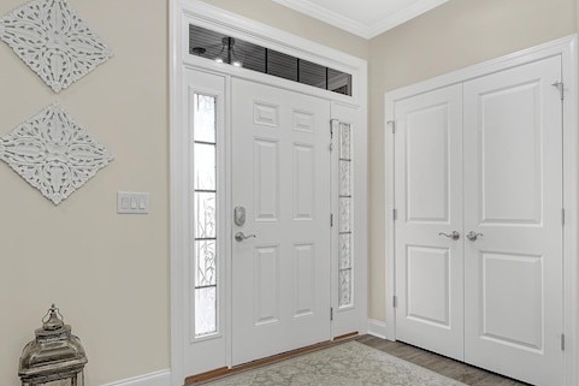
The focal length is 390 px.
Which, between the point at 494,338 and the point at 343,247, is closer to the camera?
the point at 494,338

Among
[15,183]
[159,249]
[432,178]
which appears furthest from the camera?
[432,178]

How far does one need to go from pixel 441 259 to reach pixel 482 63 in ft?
4.63

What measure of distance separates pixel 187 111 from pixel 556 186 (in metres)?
2.29

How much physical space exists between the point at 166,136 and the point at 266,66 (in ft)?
3.13

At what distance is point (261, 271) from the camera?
2.76m

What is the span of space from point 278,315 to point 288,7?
2.33 metres

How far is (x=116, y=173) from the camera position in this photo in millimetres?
2236

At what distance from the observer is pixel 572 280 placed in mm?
2161

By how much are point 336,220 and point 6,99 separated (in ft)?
7.42

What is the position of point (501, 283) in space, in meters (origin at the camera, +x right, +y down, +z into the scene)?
(1.41, 0.60, 2.50)

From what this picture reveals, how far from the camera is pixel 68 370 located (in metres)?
1.79

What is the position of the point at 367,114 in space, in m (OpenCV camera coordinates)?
(0.70, -0.69, 3.47)

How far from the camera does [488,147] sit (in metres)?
2.60

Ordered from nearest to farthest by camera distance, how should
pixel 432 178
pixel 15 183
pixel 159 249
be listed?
pixel 15 183 → pixel 159 249 → pixel 432 178

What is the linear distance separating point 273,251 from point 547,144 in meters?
1.89

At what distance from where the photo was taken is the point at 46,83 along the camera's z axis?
205cm

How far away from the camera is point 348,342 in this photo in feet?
10.2

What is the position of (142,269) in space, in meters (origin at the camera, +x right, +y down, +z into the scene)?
(-0.87, 0.46, 2.29)

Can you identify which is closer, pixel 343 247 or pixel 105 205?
pixel 105 205

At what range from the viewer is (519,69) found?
2.47 meters

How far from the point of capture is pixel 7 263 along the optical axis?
1.92 m

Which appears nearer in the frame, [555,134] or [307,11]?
[555,134]
